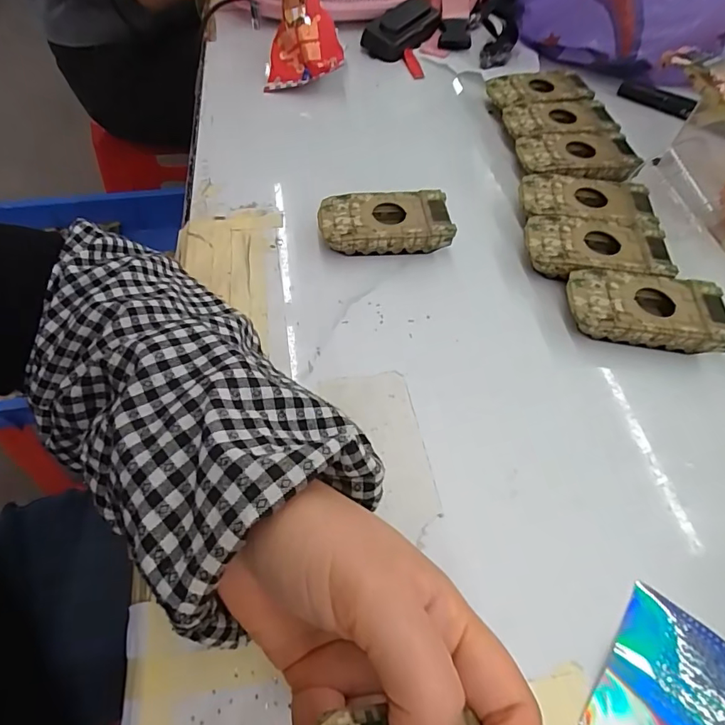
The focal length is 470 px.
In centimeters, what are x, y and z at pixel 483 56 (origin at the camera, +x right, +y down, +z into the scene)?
(13.1, -33.8, 50.3)

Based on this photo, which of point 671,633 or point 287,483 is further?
point 671,633

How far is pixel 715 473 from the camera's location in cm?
29.6

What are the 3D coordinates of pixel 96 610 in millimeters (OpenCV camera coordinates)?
(-213, 196, 368)

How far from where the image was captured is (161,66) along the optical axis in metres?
0.74

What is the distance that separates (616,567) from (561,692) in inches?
2.59

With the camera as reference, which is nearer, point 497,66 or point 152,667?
point 152,667

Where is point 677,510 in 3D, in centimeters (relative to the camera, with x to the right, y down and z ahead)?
(17.0, 7.9, 28.0)

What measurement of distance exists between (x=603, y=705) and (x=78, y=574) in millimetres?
363

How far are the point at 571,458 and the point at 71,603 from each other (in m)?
0.38

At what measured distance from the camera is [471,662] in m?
0.17

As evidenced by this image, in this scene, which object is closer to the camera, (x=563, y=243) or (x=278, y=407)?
(x=278, y=407)

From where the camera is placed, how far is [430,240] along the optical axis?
342 mm

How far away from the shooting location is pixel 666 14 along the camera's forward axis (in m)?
0.45

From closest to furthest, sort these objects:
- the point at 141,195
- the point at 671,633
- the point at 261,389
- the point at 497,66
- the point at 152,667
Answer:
the point at 261,389 → the point at 152,667 → the point at 671,633 → the point at 497,66 → the point at 141,195

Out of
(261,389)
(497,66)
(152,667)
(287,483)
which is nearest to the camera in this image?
(287,483)

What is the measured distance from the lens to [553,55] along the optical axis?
0.52 metres

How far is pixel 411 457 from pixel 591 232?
8.67 inches

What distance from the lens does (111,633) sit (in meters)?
0.37

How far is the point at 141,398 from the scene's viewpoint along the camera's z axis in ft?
0.60

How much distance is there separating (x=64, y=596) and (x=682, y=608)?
0.41 metres

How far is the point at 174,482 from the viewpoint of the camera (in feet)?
0.54

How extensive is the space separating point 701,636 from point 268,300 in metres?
0.29
